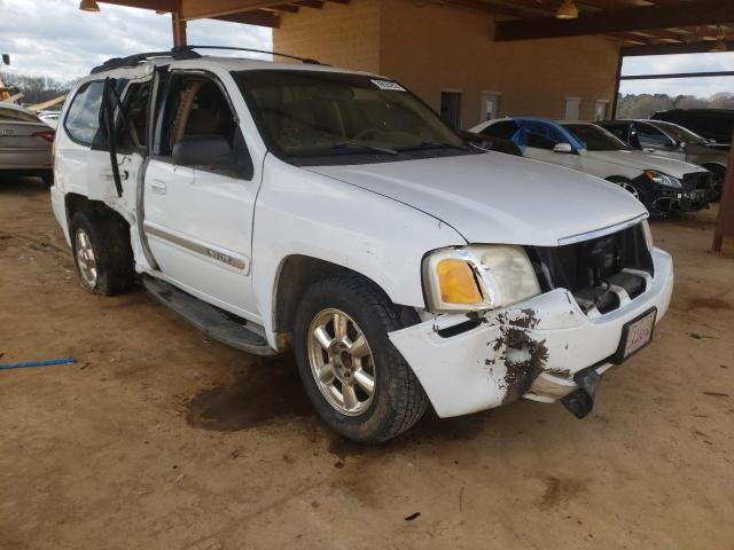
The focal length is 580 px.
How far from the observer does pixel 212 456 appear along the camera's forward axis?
279cm

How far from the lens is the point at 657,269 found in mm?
3174

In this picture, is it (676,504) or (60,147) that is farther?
(60,147)

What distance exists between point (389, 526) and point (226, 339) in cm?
143

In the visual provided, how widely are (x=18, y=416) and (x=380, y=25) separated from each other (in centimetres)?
1125

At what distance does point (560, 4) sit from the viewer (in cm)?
1345

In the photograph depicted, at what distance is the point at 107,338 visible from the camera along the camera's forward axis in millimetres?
4176

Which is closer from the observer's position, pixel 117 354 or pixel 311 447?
pixel 311 447

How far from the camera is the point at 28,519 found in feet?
7.75

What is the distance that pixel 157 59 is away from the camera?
4.09m

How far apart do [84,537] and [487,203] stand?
2.12 m

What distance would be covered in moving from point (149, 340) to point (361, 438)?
6.83 feet

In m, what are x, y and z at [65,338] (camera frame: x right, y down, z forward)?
(-2.15, 0.45, 4.17)

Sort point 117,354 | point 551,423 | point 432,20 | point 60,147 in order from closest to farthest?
point 551,423, point 117,354, point 60,147, point 432,20

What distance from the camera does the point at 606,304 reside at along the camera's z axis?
103 inches

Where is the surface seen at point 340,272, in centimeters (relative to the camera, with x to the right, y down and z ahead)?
(-13, -1, 275)

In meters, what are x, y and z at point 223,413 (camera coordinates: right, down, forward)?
(-0.78, 0.75, 3.19)

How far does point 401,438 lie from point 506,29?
14.3 metres

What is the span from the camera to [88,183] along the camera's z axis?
4430 millimetres

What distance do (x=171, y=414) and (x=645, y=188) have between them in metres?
7.63

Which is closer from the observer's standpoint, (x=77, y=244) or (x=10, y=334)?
(x=10, y=334)

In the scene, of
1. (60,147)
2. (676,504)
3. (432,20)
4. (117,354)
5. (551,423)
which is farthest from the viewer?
(432,20)

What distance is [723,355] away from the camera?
3979 millimetres
